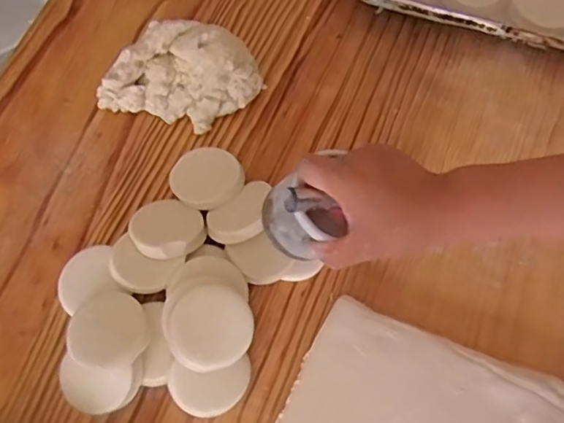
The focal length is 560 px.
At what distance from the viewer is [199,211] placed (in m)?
0.573

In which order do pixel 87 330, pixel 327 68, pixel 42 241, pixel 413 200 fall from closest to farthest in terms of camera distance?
pixel 413 200 → pixel 87 330 → pixel 42 241 → pixel 327 68

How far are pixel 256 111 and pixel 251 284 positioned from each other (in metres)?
0.200

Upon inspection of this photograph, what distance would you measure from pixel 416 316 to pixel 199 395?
0.730ft

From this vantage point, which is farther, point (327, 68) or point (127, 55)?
point (327, 68)

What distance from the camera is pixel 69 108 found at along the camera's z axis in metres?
0.621

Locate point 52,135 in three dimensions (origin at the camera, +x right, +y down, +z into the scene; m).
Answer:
(-0.248, -0.083, 0.609)

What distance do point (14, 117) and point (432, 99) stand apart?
468 mm

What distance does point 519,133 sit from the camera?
2.069 feet

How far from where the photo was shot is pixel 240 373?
0.534 m

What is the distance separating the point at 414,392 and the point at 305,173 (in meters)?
0.251

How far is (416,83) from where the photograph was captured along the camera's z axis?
651 millimetres

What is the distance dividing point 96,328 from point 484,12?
0.529m

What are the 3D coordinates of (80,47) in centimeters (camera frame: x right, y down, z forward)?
(-23.4, -19.1, 65.3)

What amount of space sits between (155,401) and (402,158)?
0.318 m

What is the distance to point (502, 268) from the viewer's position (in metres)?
0.586

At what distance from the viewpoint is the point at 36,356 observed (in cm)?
53.5

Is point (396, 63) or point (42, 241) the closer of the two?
point (42, 241)

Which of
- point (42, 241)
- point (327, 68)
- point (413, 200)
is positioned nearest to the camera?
point (413, 200)

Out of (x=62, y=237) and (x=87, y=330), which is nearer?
(x=87, y=330)

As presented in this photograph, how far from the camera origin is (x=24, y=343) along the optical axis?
539 millimetres

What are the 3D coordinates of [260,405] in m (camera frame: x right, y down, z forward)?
(-0.020, 0.182, 0.529)

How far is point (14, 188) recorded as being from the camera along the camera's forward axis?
0.589m
